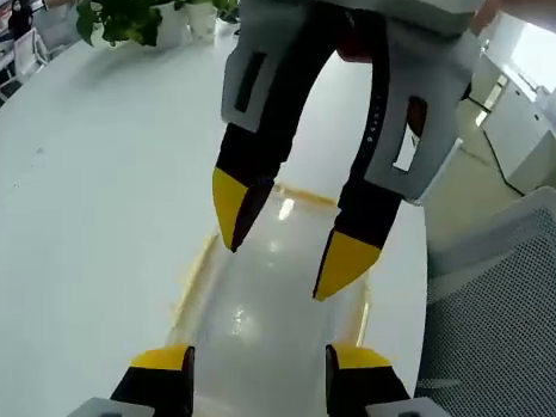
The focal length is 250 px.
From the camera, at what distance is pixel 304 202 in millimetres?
266

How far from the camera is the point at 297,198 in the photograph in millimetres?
268

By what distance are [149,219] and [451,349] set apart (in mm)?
359

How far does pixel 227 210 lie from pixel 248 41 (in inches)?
3.28

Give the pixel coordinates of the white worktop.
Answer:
[53,202]

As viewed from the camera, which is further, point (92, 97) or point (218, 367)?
point (92, 97)

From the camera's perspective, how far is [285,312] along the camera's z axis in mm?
205

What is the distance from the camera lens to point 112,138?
30.7cm

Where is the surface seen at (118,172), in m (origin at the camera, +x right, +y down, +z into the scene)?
(-0.200, -0.049, 0.272)

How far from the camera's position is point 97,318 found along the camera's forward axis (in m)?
0.18

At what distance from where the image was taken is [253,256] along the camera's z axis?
0.23m

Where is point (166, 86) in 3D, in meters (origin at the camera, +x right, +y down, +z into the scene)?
(-0.194, -0.219, 0.379)

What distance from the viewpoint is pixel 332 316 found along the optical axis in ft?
0.68

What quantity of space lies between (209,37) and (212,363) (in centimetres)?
63.9

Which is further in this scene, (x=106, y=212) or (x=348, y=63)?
(x=348, y=63)

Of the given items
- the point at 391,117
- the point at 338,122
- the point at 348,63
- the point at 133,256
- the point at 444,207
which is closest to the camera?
the point at 391,117

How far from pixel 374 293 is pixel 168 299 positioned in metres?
0.19

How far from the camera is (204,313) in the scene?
198mm
